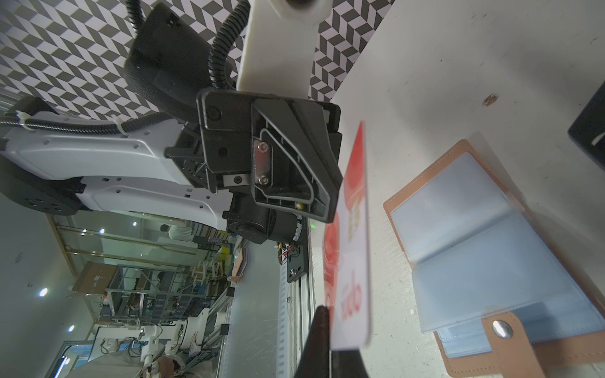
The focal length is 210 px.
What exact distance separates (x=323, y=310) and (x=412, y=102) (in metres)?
0.272

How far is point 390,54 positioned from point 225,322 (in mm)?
770

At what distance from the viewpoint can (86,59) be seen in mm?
457

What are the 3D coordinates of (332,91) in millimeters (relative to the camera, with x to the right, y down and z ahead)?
(54, -271, 586)

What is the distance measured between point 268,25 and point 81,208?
41.1 cm

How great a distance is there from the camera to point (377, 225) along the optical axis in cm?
26.3

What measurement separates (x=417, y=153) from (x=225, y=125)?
0.207 meters

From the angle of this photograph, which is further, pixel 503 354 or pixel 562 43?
pixel 562 43

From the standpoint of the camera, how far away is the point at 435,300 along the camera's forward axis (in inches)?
7.19

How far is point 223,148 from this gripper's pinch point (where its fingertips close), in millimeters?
115

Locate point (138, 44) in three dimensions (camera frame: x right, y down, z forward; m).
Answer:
(-0.131, -0.105, 0.158)

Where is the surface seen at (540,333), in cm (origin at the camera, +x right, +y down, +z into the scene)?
(14.1, 8.0, 13.1)

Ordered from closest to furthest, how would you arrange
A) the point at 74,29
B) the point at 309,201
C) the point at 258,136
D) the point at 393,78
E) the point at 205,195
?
the point at 309,201 → the point at 258,136 → the point at 393,78 → the point at 205,195 → the point at 74,29

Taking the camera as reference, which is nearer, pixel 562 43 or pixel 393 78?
pixel 562 43

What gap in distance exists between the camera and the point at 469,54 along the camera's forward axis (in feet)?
0.742

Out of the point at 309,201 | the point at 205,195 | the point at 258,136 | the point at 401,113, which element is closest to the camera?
the point at 309,201

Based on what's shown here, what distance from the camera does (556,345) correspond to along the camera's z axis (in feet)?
0.407

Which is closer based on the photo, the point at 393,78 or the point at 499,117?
the point at 499,117

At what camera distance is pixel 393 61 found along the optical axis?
0.332 m

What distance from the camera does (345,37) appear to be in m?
0.489

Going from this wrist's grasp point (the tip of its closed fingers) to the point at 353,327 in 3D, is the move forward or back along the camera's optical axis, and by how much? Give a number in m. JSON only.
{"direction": "back", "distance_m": 0.034}

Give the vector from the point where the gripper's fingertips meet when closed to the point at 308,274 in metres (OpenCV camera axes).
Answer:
(-0.007, 0.075, 0.268)

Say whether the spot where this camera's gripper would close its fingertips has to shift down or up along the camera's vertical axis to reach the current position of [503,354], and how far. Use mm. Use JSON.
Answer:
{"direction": "down", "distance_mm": 46}

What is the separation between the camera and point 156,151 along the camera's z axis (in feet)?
0.836

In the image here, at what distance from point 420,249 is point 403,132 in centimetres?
14.0

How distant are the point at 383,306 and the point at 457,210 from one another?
4.64 inches

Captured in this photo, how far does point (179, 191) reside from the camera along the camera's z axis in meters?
0.347
